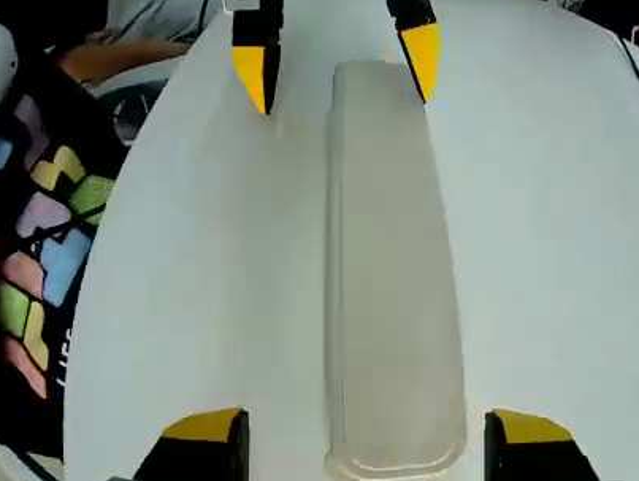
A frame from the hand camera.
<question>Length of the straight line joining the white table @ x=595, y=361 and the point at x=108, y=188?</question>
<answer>36.5 centimeters</answer>
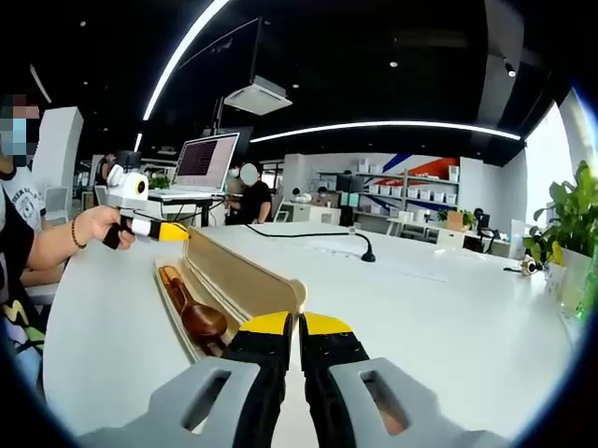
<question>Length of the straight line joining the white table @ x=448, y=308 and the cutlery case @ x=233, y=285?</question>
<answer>30.8 centimeters</answer>
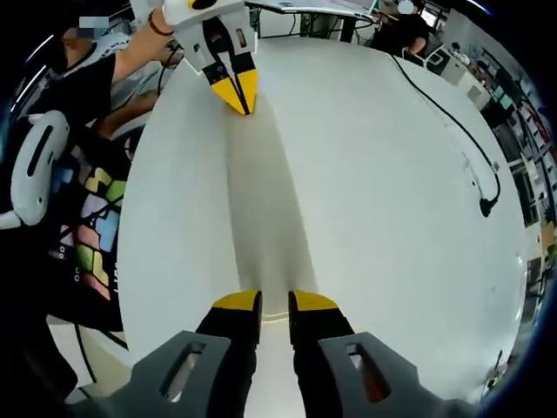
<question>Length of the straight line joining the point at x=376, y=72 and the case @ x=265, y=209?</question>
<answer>39.6 centimeters</answer>
